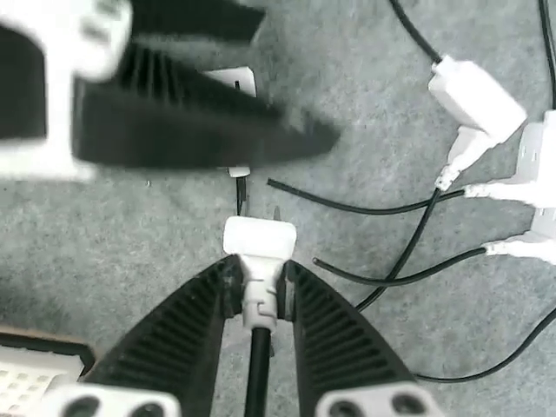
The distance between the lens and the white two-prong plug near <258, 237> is 0.132m.
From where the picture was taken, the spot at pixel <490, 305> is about 0.288m away.
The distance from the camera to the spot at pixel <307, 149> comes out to 0.105m.
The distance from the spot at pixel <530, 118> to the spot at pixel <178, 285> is 0.247m.
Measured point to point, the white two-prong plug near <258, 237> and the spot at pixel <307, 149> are 0.040m apart.
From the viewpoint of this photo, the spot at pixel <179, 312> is 0.100m away.
